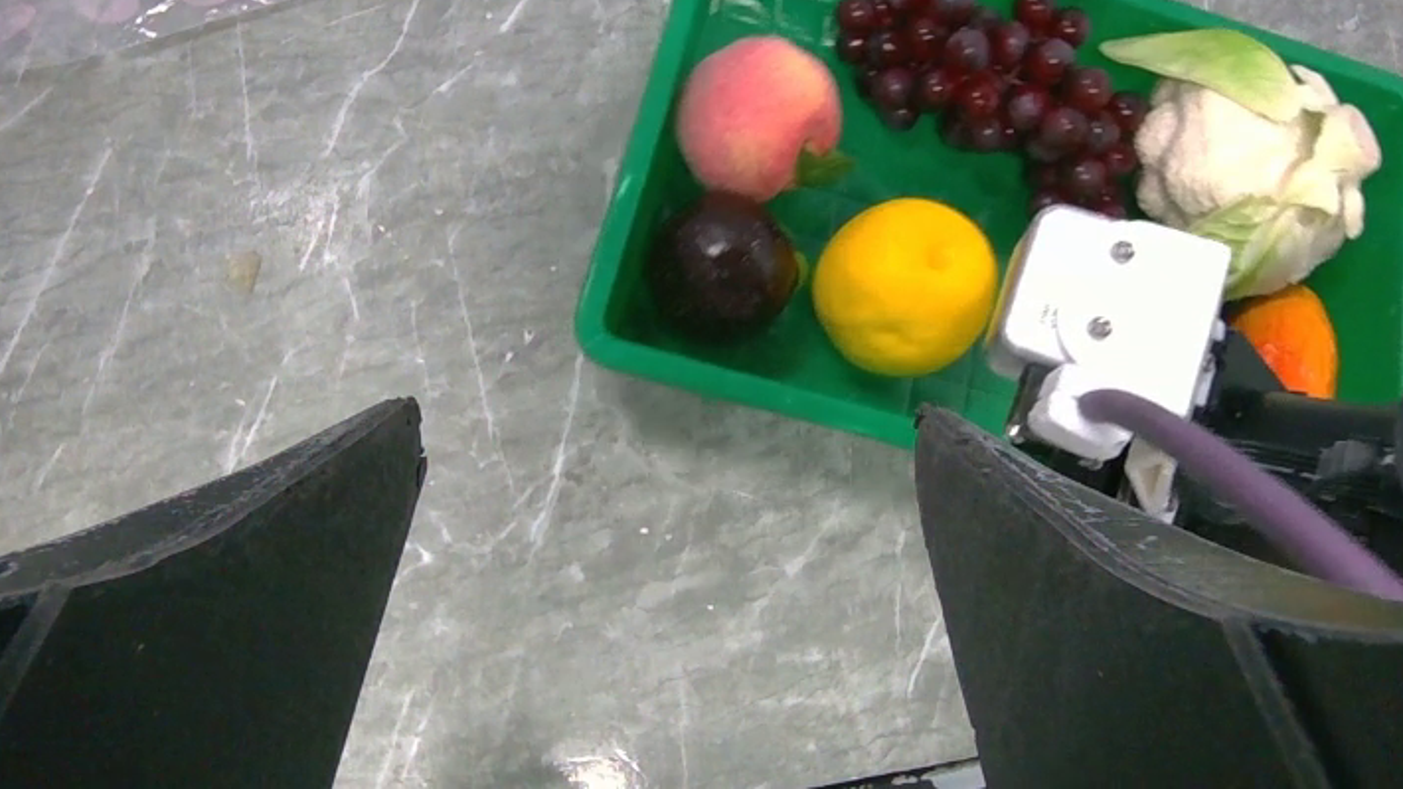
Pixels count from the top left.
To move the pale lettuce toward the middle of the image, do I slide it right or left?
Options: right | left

left

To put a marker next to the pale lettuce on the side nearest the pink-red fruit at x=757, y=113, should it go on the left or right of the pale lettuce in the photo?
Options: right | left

left

